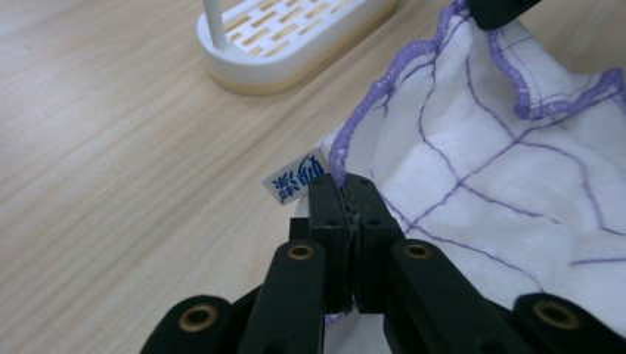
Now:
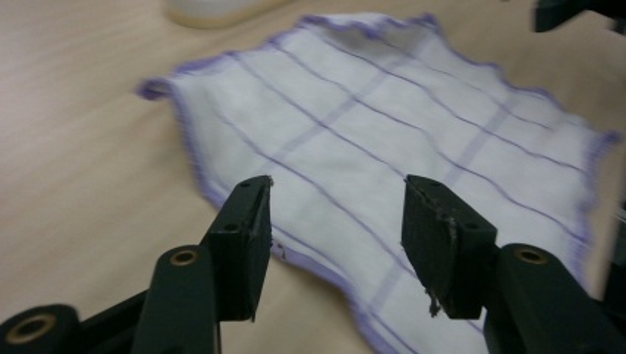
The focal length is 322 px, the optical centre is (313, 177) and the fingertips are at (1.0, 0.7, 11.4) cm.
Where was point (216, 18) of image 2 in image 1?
[279, 81]
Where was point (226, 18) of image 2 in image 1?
[291, 78]
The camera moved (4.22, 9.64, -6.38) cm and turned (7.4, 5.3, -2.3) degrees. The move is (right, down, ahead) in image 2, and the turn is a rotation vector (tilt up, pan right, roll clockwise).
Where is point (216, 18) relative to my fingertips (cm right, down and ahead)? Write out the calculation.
Same point in image 1: (279, 81)
Lens distortion: small
Corrected for the turn = (279, 81) rotated by (-7.4, -5.3, 2.3) degrees = (253, 122)
Parallax in y = 122 − 18 = 104 px
Pixels from centre = 122 − 177 = -55 px
Depth = (focal length × move down − pixels from centre × move ahead) ÷ parallax = (322 × 9.64 − (-55) × (-6.38)) ÷ 104 = (3104.08 − 350.9) ÷ 104 = 2753.18 ÷ 104 = 26.5 cm
Right of the camera ≈ -8.0 cm
Down from the camera ≈ -13.2 cm
Offset = (right, down, depth) − fingertips = (-8.0, -13.2, 26.5) − (1.0, 0.7, 11.4) = (-9.0, -13.9, 15.1) cm
Between the fingers? no
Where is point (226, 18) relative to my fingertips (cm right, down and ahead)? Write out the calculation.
Same point in image 1: (291, 78)
Lens distortion: small
Corrected for the turn = (291, 78) rotated by (-7.4, -5.3, 2.3) degrees = (265, 120)
Parallax in y = 120 − 18 = 102 px
Pixels from centre = 120 − 177 = -57 px
Depth = (focal length × move down − pixels from centre × move ahead) ÷ parallax = (322 × 9.64 − (-57) × (-6.38)) ÷ 102 = (3104.08 − 363.66) ÷ 102 = 2740.42 ÷ 102 = 26.9 cm
Right of the camera = (x − centre x) × depth ÷ focal length = (226 − 313) × 26.9 ÷ 322 = -7.3 cm
Down from the camera = (y − centre y) × depth ÷ focal length = (18 − 177) × 26.9 ÷ 322 = -13.3 cm
Offset = (right, down, depth) − fingertips = (-7.3, -13.3, 26.9) − (1.0, 0.7, 11.4) = (-8.3, -14.0, 15.5) cm
Between the fingers? no
